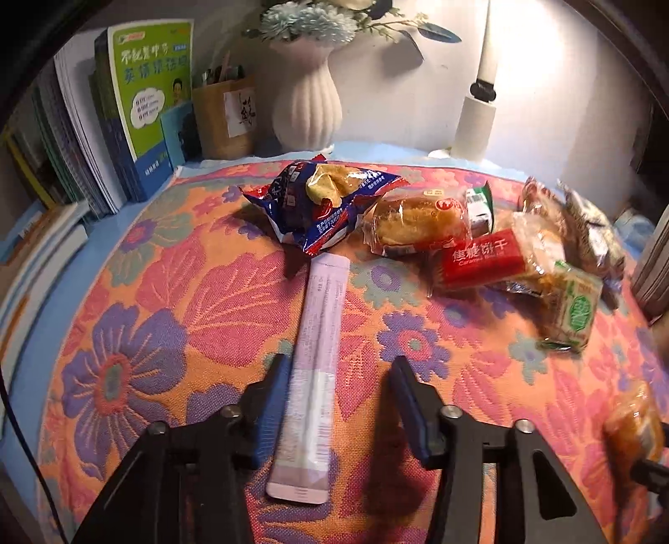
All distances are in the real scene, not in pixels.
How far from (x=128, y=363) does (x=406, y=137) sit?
0.434 metres

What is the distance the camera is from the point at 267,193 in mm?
183

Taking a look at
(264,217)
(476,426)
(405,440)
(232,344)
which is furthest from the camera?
(264,217)

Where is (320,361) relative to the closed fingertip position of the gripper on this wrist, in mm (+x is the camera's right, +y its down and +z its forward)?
(-7, -2, -10)

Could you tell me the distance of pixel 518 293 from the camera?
0.153m

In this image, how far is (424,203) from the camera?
149 millimetres

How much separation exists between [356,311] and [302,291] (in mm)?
33

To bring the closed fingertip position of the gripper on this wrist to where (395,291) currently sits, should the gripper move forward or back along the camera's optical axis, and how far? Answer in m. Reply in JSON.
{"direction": "forward", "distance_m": 0.021}

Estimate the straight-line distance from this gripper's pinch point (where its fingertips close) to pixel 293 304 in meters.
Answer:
0.038

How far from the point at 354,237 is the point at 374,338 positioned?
0.260ft

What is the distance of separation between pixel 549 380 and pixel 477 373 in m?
0.057

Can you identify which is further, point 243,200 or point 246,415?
point 243,200

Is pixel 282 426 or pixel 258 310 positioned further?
pixel 258 310

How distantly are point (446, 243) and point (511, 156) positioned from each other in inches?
14.12

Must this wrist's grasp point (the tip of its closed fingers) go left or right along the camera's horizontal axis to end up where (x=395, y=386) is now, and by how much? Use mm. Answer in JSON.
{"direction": "right", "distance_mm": 26}

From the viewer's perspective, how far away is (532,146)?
29.5 cm

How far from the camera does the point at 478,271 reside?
130mm

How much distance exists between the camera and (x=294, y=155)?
255 millimetres

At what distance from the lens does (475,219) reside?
15.7 cm

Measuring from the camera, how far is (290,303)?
142 mm

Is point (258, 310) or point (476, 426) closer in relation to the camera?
point (476, 426)

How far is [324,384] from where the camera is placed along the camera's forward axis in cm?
11.3

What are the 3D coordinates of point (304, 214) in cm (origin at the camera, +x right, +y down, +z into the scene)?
(-1.9, -4.9, 15.4)

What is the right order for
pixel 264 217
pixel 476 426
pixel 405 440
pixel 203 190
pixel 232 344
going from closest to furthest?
1. pixel 476 426
2. pixel 405 440
3. pixel 232 344
4. pixel 264 217
5. pixel 203 190

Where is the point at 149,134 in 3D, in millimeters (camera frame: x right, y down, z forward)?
(-239, -203, 217)

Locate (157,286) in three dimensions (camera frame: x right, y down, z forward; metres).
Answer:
(-0.121, -0.005, 0.145)

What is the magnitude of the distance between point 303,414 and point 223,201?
19.2 cm
